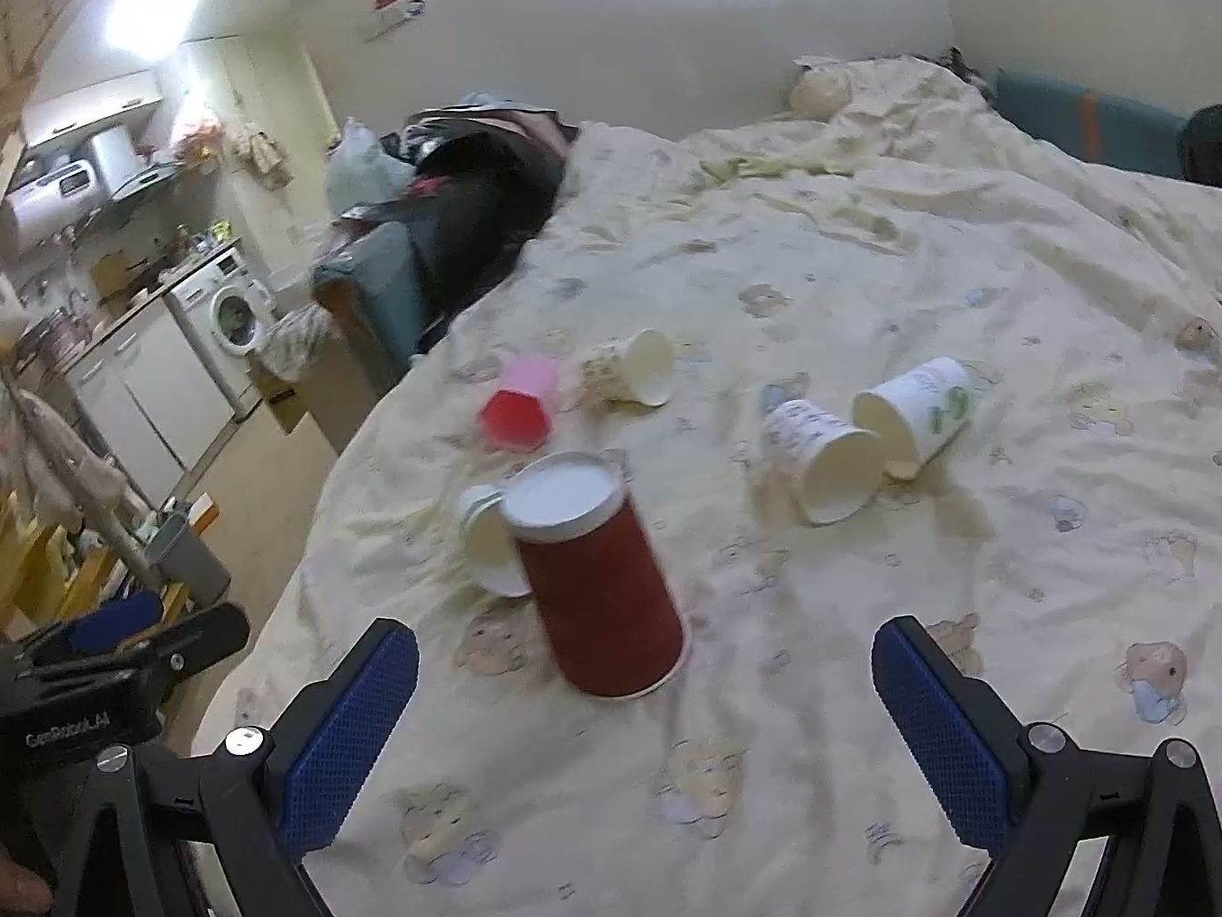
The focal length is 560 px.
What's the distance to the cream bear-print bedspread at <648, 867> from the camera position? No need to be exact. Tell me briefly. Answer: Roughly 21 centimetres.
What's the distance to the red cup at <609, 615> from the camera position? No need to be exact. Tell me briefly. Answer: Roughly 27 centimetres.
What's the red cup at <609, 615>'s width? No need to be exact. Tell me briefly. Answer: About 6 centimetres.
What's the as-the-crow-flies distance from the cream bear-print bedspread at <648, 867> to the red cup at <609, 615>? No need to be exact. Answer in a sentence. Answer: That's roughly 13 centimetres.
